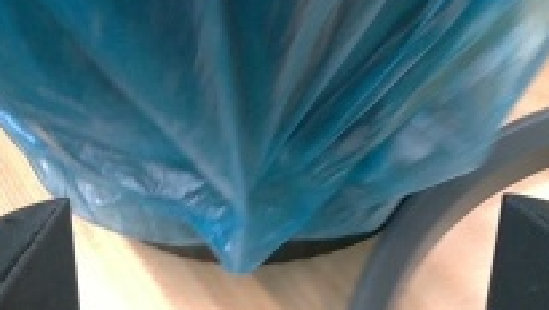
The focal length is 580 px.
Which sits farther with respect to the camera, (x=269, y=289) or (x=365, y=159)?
(x=269, y=289)

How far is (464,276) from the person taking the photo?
0.209m

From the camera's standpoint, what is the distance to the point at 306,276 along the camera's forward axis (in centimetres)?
21.7

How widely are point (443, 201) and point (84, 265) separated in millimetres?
144

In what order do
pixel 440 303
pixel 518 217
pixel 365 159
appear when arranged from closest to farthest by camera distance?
pixel 518 217 < pixel 365 159 < pixel 440 303

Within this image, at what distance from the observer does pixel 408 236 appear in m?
0.212

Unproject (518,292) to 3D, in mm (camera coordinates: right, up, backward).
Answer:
(40, -23, -97)

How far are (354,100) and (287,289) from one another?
0.097 metres

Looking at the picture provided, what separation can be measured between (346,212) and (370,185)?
1.6cm

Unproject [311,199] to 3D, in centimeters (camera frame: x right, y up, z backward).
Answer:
(1.0, -1.3, -16.7)

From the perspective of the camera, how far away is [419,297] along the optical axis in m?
0.206

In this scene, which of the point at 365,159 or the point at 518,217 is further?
the point at 365,159

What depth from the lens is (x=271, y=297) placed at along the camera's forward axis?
21.2 centimetres

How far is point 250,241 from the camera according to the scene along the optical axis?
6.64 inches

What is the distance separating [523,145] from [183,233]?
0.437 feet

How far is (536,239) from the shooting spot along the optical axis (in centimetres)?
9.2

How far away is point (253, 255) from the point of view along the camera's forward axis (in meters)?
0.174
